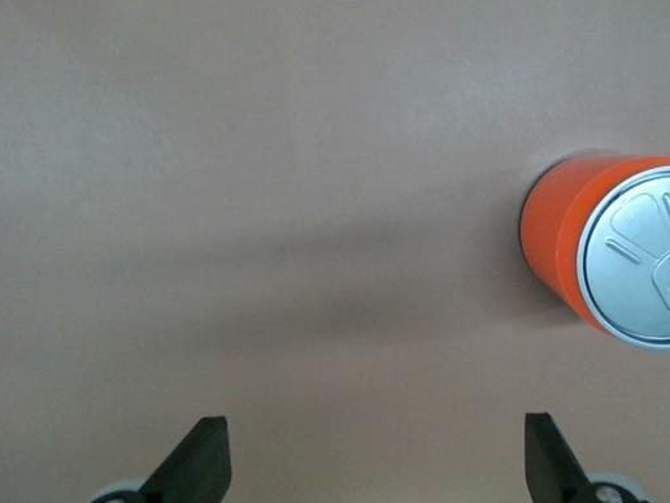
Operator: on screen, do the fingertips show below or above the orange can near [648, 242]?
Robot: below
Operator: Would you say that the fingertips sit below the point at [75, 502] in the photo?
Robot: no
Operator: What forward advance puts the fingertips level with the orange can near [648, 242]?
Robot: 27.3 cm
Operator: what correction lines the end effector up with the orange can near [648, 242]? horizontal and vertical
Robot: 21.9 cm to the right and 2.5 cm up
